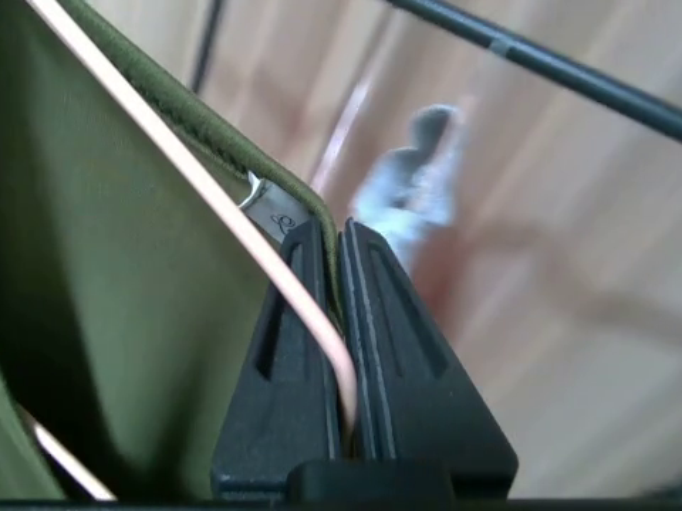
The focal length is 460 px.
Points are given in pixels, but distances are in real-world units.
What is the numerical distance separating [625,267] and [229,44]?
2.486ft

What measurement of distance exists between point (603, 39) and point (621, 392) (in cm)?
53.4

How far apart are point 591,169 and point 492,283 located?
0.232 meters

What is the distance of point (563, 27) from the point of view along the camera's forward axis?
0.622 meters

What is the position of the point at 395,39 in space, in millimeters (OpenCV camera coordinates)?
(81, -332, 714)

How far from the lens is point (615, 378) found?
2.542 feet

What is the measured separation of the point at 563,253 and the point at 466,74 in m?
0.308

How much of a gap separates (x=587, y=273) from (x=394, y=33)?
0.469m

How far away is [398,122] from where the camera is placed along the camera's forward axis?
2.529ft

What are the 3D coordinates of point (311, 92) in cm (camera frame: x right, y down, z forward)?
(-5.3, -28.5, 80.6)

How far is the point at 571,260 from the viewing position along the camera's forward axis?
2.427 feet

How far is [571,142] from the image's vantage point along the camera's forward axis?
67.9 centimetres

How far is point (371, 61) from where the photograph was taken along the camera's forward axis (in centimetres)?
74.5

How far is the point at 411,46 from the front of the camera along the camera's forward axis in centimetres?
71.0

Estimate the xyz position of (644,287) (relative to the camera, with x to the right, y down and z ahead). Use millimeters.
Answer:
(436, 46, 709)

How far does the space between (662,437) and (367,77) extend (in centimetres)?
74.9

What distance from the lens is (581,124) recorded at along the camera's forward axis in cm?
66.5

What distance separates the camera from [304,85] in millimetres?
800
